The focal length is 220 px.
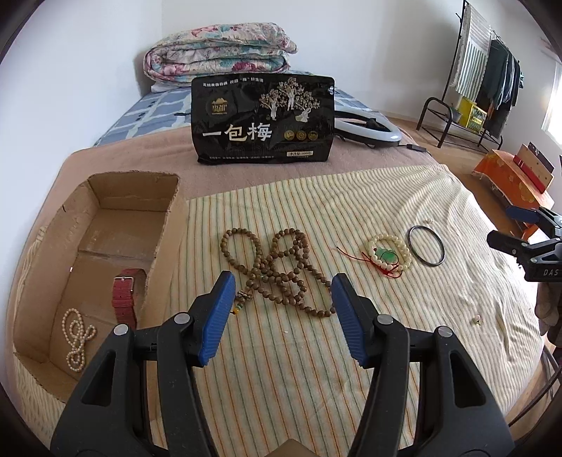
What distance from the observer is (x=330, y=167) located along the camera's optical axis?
371 mm

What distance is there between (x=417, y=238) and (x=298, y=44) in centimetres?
153.5

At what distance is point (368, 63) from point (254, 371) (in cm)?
195.7

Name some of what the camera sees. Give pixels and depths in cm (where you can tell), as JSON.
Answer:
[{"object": "small pearl strand", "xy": [77, 332]}, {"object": "clothes rack", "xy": [448, 116], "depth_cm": 123.9}, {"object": "red watch strap", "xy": [124, 298], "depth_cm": 12.6}, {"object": "long brown bead necklace", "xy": [277, 267]}, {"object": "cardboard box", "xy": [45, 246]}, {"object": "folded quilt", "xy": [217, 49], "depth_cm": 74.0}]

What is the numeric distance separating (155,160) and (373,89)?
6.061 feet

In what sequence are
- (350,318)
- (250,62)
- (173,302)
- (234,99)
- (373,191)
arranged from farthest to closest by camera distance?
(250,62) > (373,191) > (234,99) > (173,302) > (350,318)

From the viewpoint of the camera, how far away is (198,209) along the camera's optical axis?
0.274 metres

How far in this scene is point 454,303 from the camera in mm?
198

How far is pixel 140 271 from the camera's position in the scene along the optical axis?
15.9cm

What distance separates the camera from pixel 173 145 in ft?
1.275

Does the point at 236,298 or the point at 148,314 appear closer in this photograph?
the point at 148,314

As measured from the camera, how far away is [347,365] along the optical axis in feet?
0.521

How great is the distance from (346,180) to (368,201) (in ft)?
0.185

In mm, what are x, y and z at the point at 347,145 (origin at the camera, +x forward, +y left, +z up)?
(437, -143, 167)

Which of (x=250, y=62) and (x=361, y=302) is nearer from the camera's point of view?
(x=361, y=302)

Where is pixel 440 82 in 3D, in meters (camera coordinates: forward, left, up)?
(1.427, -1.645, 1.438)

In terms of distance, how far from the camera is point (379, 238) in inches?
10.28

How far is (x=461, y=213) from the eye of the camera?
1.036 feet
